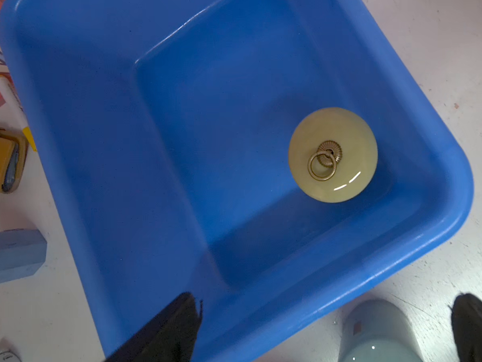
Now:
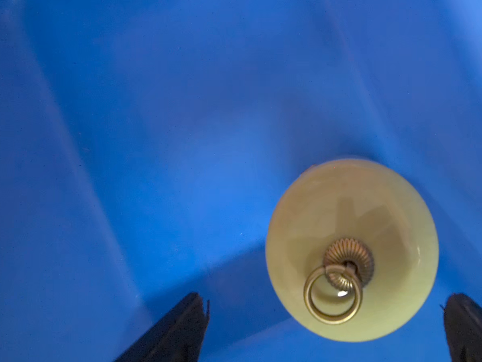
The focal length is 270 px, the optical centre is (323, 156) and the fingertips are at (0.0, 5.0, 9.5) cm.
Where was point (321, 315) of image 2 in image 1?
[315, 176]
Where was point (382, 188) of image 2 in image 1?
[343, 116]
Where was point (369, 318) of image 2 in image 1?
[342, 180]
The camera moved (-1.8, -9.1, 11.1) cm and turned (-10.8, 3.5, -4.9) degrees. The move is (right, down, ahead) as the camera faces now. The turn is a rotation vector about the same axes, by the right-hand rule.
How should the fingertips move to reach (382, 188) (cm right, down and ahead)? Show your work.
In image 1: (343, 116)
Lens distortion: small
Corrected for the turn = (343, 116) rotated by (10.8, -3.5, 4.9) degrees = (333, 63)
Parallax in y = 63 - 188 = -125 px
Pixels from centre = 63 - 156 = -93 px
Depth = (focal length * move down - pixels from centre * move ahead) / parallax = (270 * (-9.1) - (-93) * 11.1) / (-125) = (-2457 - (-1032.3)) / (-125) = -1424.7 / (-125) = 11.4 cm
Right of the camera = (x - centre x) * depth / focal length = (382 - 323) * 11.4 / 270 = 2.5 cm
Down from the camera = (y - centre y) * depth / focal length = (188 - 156) * 11.4 / 270 = 1.4 cm
Offset = (right, down, depth) - fingertips = (2.5, 1.4, 11.4) - (0.0, 5.0, 9.5) = (2.5, -3.6, 1.9) cm
Between the fingers? no
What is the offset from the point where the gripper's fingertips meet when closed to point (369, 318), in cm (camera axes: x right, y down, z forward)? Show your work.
In image 1: (342, 180)
Lens distortion: small
Corrected for the turn = (342, 180) rotated by (10.8, -3.5, 4.9) degrees = (326, 130)
Parallax in y = 130 - 318 = -188 px
Pixels from centre = 130 - 156 = -26 px
Depth = (focal length * move down - pixels from centre * move ahead) / parallax = (270 * (-9.1) - (-26) * 11.1) / (-188) = (-2457 - (-288.6)) / (-188) = -2168.4 / (-188) = 11.5 cm
Right of the camera ~ 1.9 cm
Down from the camera ~ 6.5 cm
Offset = (right, down, depth) - fingertips = (1.9, 6.5, 11.5) - (0.0, 5.0, 9.5) = (1.9, 1.5, 2.0) cm
Between the fingers? no
